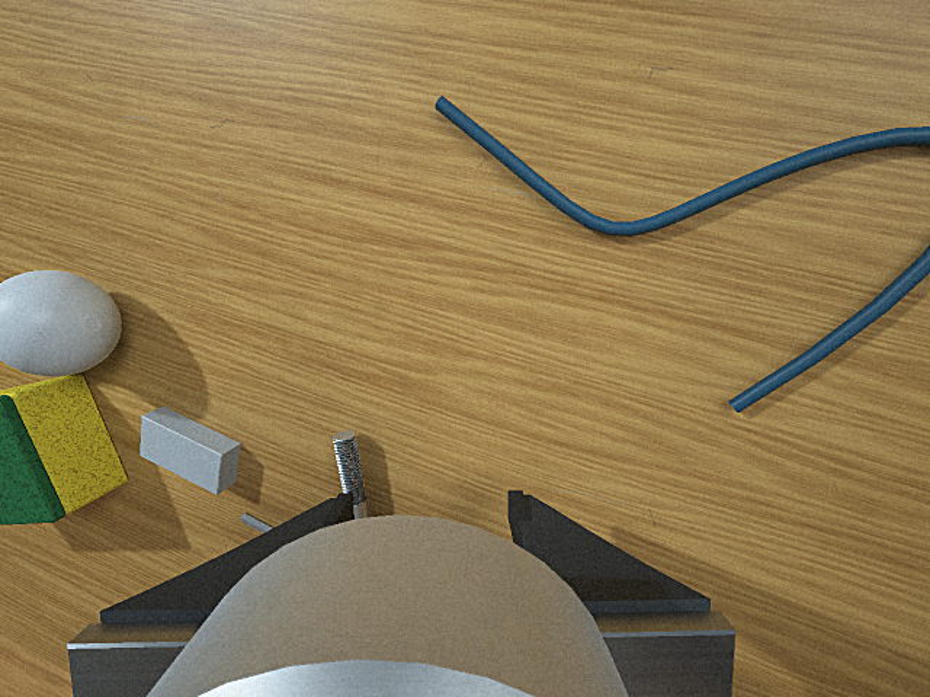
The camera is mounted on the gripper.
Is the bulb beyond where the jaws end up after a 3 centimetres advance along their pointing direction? Yes.
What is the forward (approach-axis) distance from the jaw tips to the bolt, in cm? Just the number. 4.3
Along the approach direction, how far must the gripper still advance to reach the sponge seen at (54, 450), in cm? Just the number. 7.6
